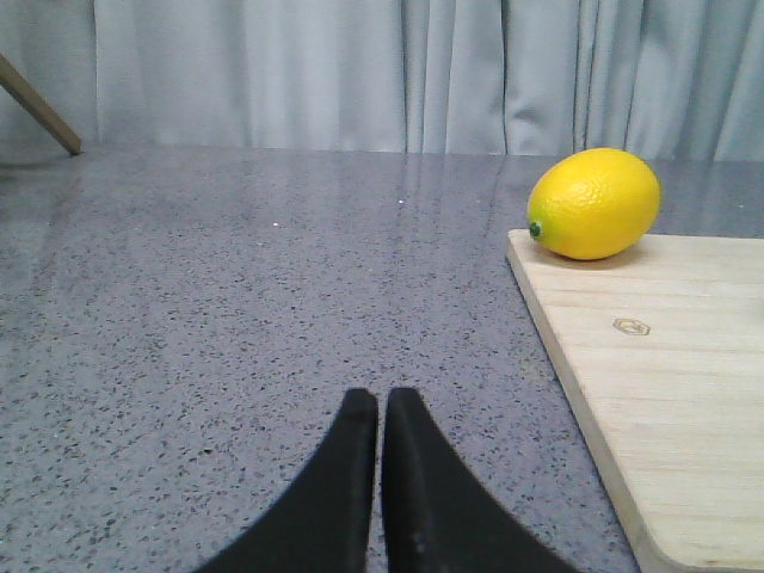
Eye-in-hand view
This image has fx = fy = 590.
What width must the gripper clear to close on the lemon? Around 7.7 cm.
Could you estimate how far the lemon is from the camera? Around 34.4 cm.
